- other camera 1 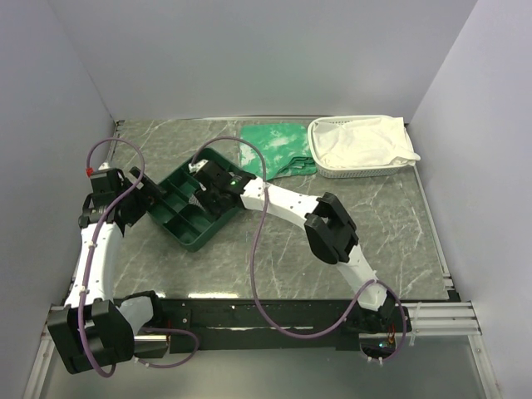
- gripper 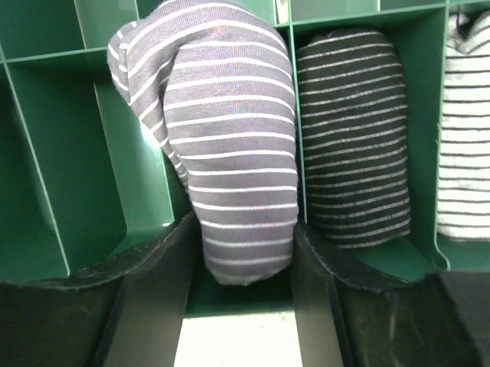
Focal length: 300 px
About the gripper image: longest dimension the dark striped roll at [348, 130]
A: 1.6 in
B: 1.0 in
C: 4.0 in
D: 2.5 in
C
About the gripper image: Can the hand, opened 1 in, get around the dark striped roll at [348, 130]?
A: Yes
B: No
B
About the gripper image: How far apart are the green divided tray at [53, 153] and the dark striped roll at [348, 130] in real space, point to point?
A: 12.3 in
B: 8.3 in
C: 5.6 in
C
